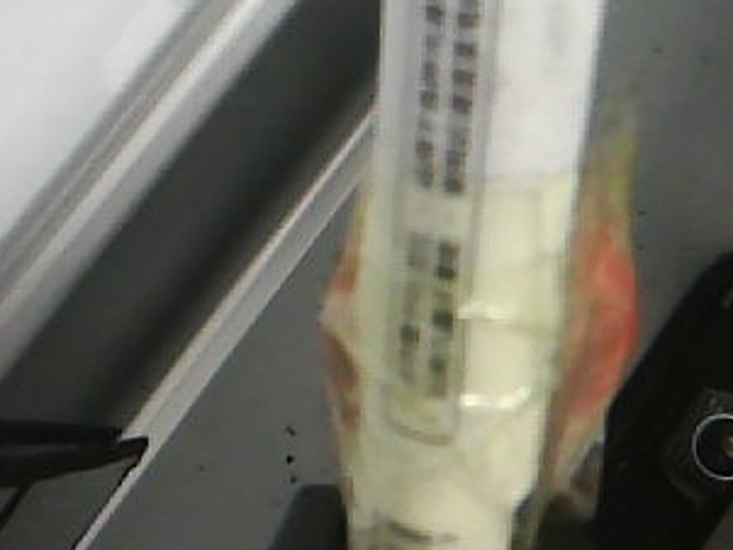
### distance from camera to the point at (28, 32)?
23.0 centimeters

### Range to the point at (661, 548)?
91.0 centimeters

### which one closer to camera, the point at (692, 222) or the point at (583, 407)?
The point at (583, 407)

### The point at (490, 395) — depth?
9.0 centimeters

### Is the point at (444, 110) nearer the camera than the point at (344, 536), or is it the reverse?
The point at (444, 110)

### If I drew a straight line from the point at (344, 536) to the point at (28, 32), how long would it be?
15.8 centimeters

